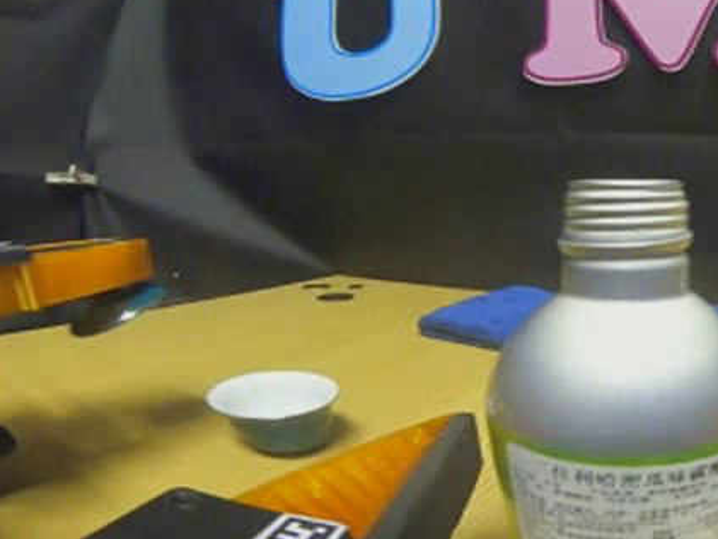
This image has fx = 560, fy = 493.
3D dist the spot at pixel (618, 236) to the spot at pixel (389, 9) = 646 mm.
the spot at pixel (451, 403) depth = 411 mm.
the spot at pixel (208, 457) or the spot at pixel (273, 110) farther away = The spot at pixel (273, 110).
viewer distance to the spot at pixel (161, 246) = 819 mm.
